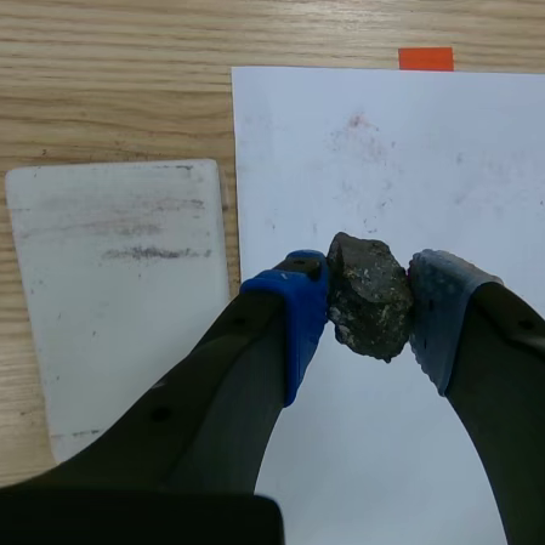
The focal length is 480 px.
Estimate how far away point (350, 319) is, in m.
0.137
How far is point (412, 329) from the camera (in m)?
0.141
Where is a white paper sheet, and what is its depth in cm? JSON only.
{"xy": [517, 158], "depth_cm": 18.1}
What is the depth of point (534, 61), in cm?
17.5
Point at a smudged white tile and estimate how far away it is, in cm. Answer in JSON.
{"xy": [118, 291], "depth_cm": 15.7}
